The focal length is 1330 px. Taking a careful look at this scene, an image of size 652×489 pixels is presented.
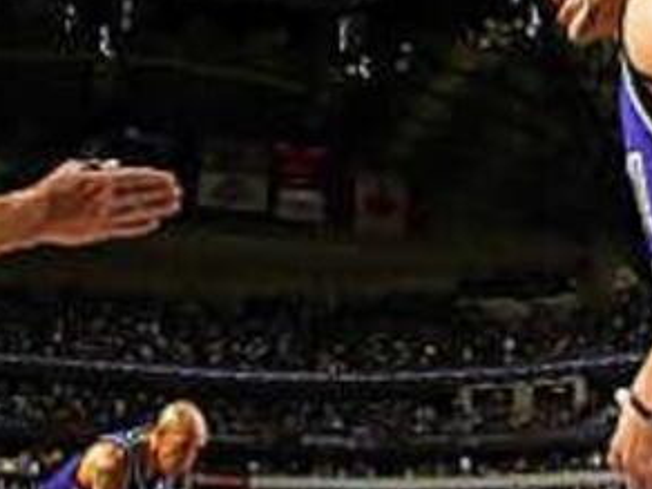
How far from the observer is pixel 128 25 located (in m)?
15.7

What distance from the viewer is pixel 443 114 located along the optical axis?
30.6m

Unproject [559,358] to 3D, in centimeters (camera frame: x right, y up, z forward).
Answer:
(600, -295, 3525)

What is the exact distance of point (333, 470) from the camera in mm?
37801

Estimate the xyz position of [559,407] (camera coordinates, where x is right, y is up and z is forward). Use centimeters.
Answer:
(619, -437, 3640)

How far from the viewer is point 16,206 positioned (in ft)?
6.45

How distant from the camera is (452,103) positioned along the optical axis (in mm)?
29819

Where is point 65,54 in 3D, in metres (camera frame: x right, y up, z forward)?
(-5.60, 4.09, 28.28)

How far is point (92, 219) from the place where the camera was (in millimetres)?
2045

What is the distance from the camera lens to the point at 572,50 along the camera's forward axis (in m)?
23.2

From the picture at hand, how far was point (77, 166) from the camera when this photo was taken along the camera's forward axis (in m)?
2.04

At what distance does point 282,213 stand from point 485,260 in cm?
1196

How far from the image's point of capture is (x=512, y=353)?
3695 centimetres
